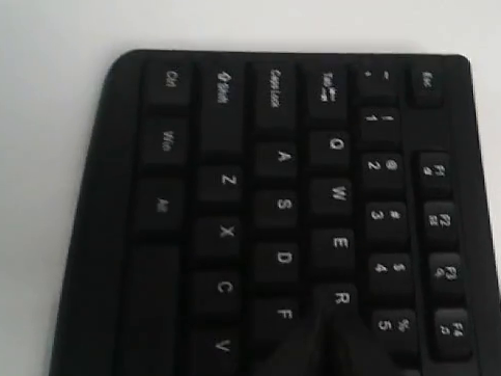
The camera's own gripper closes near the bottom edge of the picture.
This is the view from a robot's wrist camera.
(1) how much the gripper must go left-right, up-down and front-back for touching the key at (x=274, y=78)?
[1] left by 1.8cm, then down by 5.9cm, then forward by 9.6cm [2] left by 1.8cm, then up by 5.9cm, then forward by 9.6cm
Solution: [2]
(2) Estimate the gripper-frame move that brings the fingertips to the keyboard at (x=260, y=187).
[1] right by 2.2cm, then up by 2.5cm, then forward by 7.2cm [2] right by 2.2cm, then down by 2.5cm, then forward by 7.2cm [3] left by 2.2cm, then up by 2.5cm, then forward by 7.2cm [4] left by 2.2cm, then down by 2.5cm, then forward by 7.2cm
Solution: [3]
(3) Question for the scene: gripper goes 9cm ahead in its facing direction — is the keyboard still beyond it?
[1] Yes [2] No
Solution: [2]
